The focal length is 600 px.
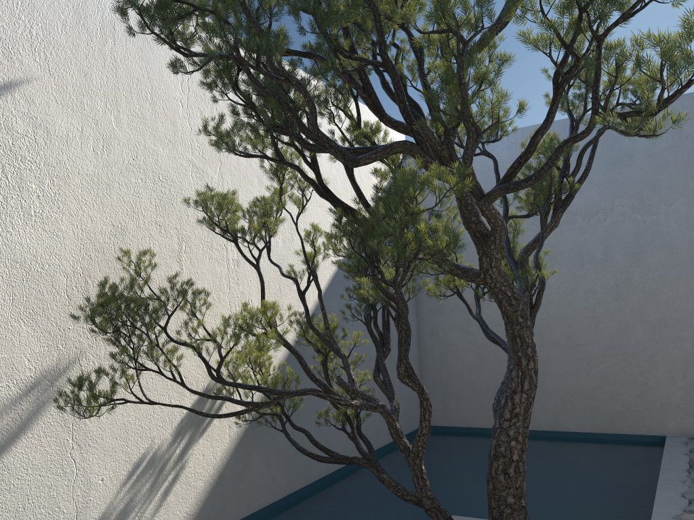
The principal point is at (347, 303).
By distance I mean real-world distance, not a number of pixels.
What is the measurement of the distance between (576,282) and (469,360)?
3.99ft

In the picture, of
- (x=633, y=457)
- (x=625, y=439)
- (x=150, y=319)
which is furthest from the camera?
(x=625, y=439)

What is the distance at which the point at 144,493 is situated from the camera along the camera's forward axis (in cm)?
297

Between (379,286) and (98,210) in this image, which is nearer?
(379,286)

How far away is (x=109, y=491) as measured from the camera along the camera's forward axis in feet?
9.18

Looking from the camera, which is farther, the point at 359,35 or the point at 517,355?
the point at 359,35

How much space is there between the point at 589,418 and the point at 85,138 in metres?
4.48

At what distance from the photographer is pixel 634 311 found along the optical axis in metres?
5.01

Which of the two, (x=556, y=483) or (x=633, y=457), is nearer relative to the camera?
(x=556, y=483)

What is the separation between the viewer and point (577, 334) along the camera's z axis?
5245 mm

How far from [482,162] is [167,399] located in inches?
150

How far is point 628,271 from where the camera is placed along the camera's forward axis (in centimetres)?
503

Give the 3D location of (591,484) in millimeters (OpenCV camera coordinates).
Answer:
(1607, 1192, 3943)

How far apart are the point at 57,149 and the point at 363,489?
2.85 metres

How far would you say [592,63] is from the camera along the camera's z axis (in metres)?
1.53

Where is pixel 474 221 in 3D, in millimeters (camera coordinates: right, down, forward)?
(544, -353, 2564)

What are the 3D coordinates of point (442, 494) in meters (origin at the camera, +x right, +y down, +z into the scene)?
(0.62, 1.26, 3.93)

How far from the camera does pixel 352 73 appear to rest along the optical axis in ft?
8.61

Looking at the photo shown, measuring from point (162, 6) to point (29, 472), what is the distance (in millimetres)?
1882

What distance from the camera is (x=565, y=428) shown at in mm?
5315

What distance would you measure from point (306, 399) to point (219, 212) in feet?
6.82

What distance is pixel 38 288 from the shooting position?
2556mm

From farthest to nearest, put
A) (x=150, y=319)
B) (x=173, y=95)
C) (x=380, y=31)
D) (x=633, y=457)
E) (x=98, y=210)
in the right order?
(x=633, y=457) → (x=173, y=95) → (x=98, y=210) → (x=150, y=319) → (x=380, y=31)
